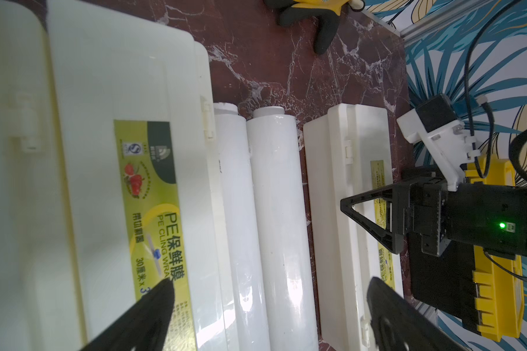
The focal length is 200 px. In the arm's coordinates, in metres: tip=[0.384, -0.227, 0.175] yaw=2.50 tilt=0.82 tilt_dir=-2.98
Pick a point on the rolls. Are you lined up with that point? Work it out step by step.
Rolls: at (233, 212)
Where the gripper would land if lowered straight down: (218, 253)
Offset right in the picture: about 0.030 m
Offset up in the picture: about 0.024 m
Picture right, in the arm's axes = (cos(yaw), sin(yaw)) = (cos(2.50), sin(2.50)) = (-0.801, 0.598)
Picture up, in the arm's axes = (-sin(yaw), cos(yaw)) = (-0.598, -0.801)
Move = offset right * picture right + offset up * picture up = 0.030 * (-0.801, 0.598) + 0.024 * (-0.598, -0.801) = (-0.038, -0.001) m
Target = tip + move = (0.384, -0.227) + (-0.038, -0.001) = (0.346, -0.228) m
Distance to move = sqrt((-0.038)^2 + (-0.001)^2) = 0.038 m
Lined up (within 0.02 m)? 0.038 >= 0.02, so no
